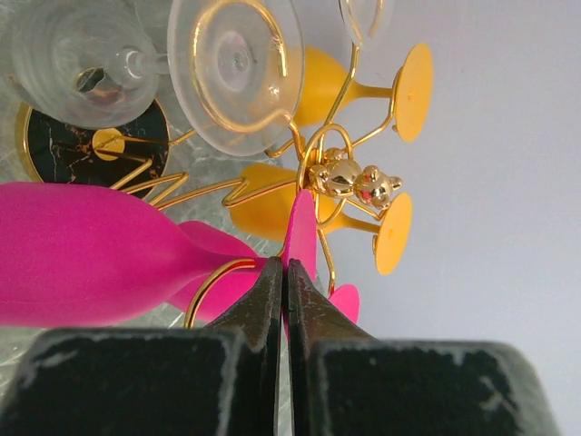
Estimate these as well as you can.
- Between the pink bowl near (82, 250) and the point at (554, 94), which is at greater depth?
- the point at (554, 94)
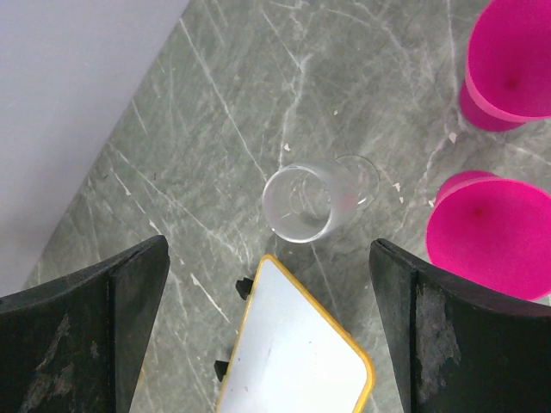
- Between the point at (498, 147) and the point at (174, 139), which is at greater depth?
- the point at (174, 139)
